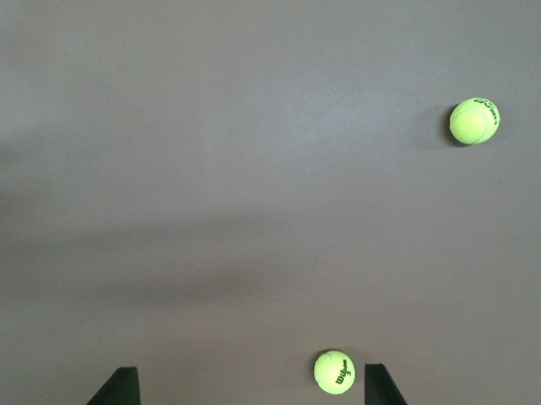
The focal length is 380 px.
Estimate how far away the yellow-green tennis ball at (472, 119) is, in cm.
55.3
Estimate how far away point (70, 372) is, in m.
0.683
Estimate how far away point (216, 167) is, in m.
0.616
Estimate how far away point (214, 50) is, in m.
0.582
